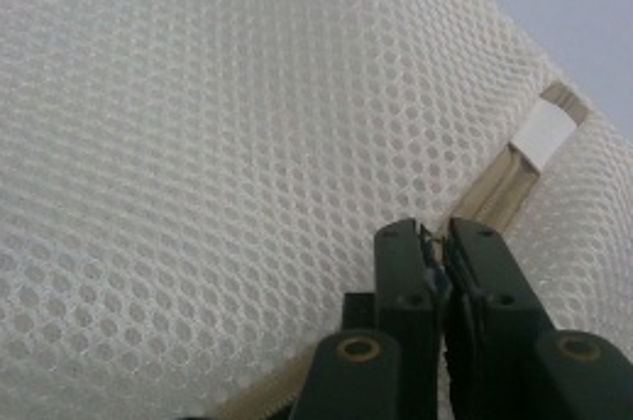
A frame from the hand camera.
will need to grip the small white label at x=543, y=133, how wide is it about 1.2 cm
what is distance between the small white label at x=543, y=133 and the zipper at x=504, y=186 about 2.7 cm
